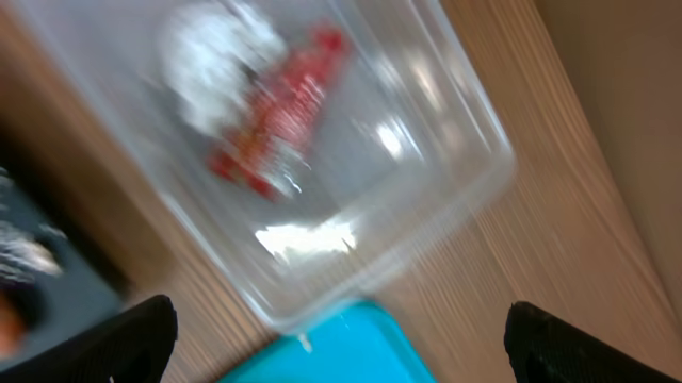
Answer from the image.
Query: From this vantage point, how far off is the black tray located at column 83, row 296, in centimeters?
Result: About 25.8 centimeters
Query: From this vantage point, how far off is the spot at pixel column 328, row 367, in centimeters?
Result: About 30.8 centimeters
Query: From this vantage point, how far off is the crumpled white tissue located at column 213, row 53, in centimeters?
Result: About 24.7 centimeters
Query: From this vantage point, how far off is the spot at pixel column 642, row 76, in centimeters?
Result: About 28.5 centimeters
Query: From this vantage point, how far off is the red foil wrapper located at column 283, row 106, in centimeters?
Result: About 25.6 centimeters
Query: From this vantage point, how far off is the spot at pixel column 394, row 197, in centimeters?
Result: About 31.3 centimeters
